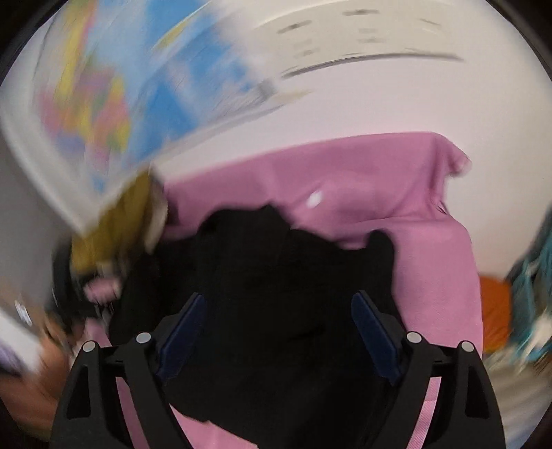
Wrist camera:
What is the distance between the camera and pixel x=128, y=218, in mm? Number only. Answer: 369
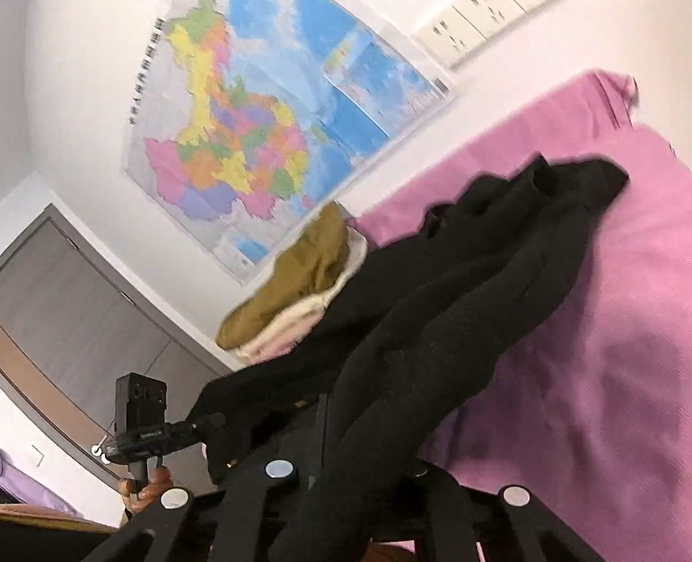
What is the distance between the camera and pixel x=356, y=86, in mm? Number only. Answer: 537
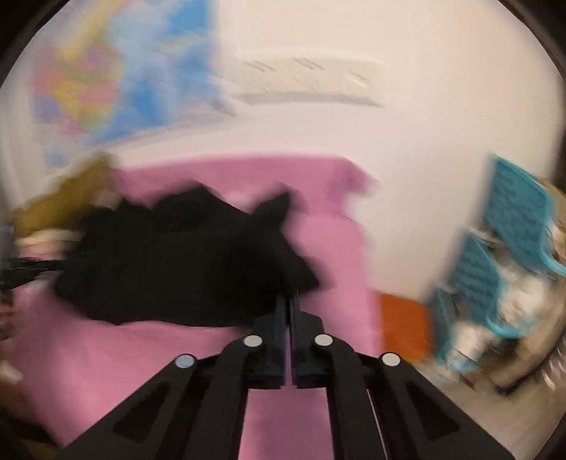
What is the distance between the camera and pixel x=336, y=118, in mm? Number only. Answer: 339
